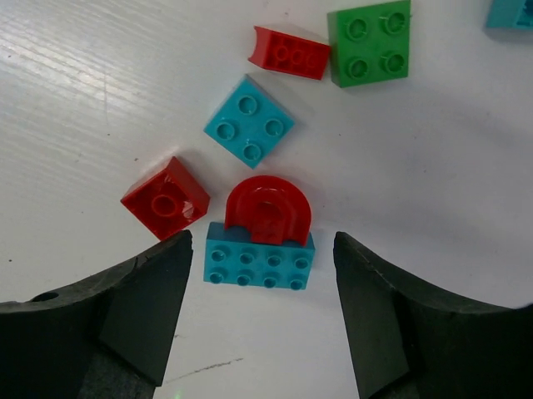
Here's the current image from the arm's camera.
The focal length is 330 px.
The axial distance from the jaws to the green square brick at pixel (369, 36) is 2.4 inches.
From the hand's current position, the small teal brick at pixel (236, 261) is to the left.
The approach-axis offset between the TCP and the red arch is 1.3 inches.
With respect to the gripper tips, the lateral displacement of the green square brick at pixel (369, 36) is 1.8 inches right.
In camera coordinates, the small teal brick at pixel (236, 261) has a depth of 7.6 inches.
